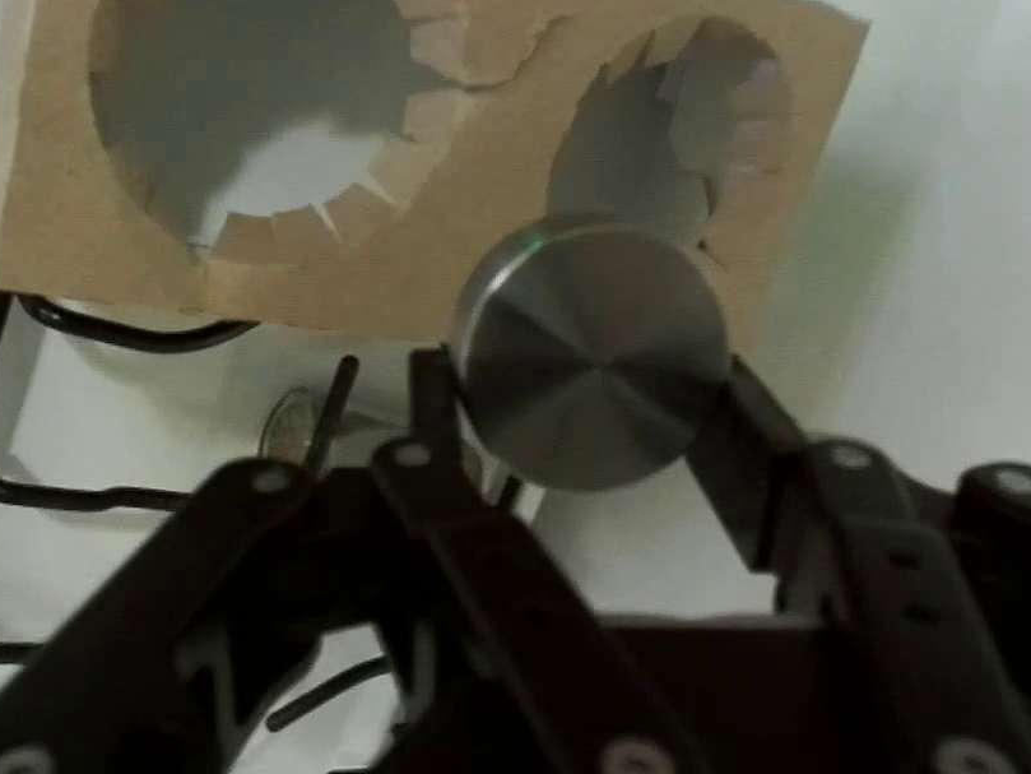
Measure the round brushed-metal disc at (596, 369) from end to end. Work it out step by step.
Real size ≈ 4.7 cm
Edge pixels: (555, 218), (627, 483)
Size in the image = √((627 − 555)² + (483 − 218)²) = 275 px
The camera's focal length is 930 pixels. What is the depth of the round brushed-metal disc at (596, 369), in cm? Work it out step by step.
Distance from the camera = focal length × real size / size in the image = 930 × 4.7 / 275 = 15.9 cm
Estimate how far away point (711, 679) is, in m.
0.089
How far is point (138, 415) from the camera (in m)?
0.352
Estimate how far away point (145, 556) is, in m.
0.104
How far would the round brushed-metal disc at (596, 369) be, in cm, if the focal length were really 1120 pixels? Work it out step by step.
Distance from the camera = focal length × real size / size in the image = 1120 × 4.7 / 275 = 19.1 cm
